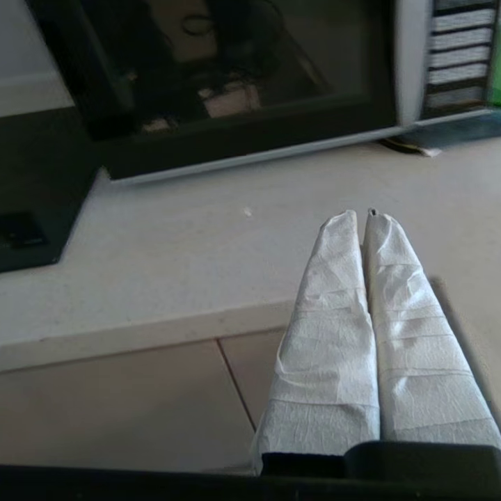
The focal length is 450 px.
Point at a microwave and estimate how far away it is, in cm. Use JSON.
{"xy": [216, 84], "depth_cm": 48.6}
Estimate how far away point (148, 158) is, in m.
0.53
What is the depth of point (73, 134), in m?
0.71
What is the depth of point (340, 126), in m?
0.55
